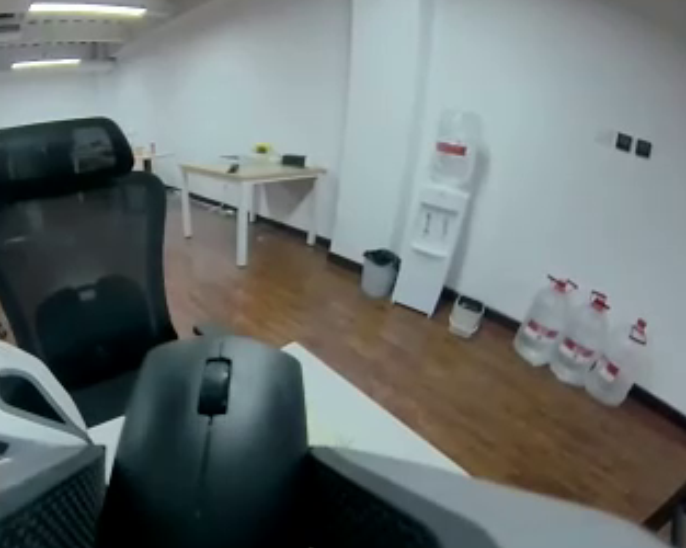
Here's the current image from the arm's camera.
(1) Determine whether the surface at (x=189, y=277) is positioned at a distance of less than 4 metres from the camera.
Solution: yes
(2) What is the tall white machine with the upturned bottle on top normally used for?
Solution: Dispensing drinking water
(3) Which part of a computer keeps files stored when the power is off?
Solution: The storage drive
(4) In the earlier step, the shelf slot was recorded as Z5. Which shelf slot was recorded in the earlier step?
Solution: The recorded shelf slot was Z5.
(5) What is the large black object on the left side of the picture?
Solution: It is an office chair with a mesh back and a headrest.
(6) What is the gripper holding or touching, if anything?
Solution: The gripper has a black computer mouse between its jaws.
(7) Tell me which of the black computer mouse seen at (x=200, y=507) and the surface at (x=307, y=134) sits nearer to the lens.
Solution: the black computer mouse seen at (x=200, y=507)
